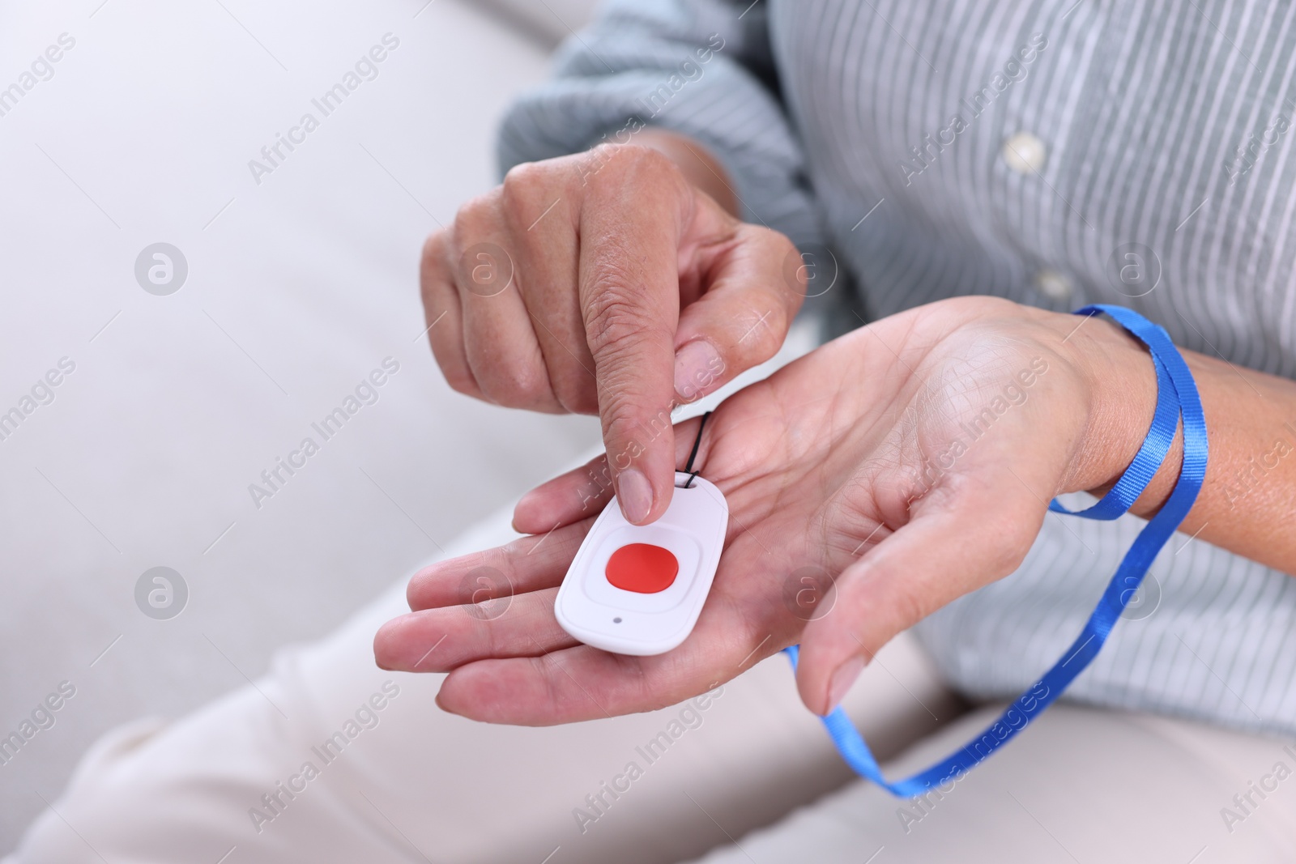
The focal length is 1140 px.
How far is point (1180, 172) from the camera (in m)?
0.328
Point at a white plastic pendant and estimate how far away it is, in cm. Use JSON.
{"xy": [645, 572], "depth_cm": 28.2}
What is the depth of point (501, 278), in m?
0.320
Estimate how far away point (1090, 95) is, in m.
0.342
